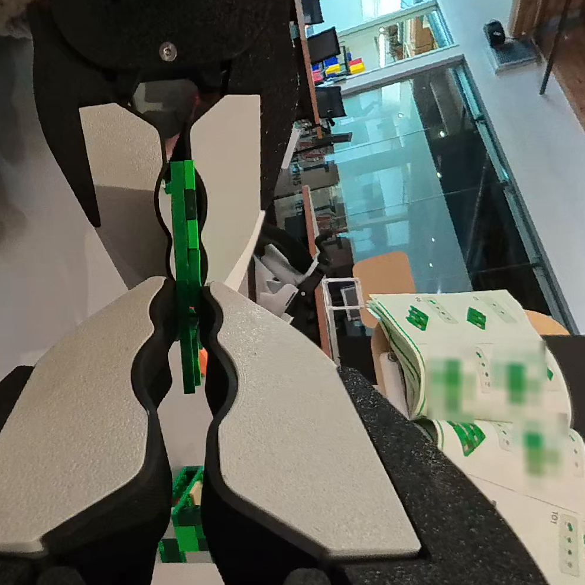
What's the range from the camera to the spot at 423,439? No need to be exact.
approximately 0.08 m
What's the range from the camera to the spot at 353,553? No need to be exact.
approximately 0.06 m
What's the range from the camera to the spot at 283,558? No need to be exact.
approximately 0.06 m
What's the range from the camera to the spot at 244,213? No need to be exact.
approximately 0.18 m
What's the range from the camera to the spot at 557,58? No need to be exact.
approximately 5.50 m
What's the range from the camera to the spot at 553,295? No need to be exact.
approximately 4.51 m
